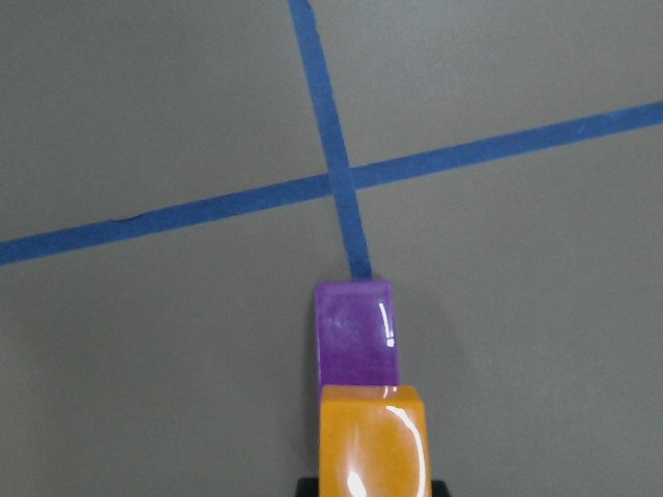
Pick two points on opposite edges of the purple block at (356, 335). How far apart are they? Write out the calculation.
Actual size: about 3.1 cm
Edge pixels: (316, 338), (394, 333)
Size in the image = sqrt((394 - 316)^2 + (338 - 333)^2) = 78 px
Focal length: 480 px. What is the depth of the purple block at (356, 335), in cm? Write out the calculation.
Distance from the camera = focal length * actual size / size in the image = 480 * 3.1 / 78 = 19.1 cm
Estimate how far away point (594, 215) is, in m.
0.215
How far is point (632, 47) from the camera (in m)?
0.214
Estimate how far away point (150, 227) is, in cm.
21.4
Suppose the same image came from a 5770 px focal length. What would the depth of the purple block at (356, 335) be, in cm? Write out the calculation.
Distance from the camera = focal length * actual size / size in the image = 5770 * 3.1 / 78 = 229.3 cm
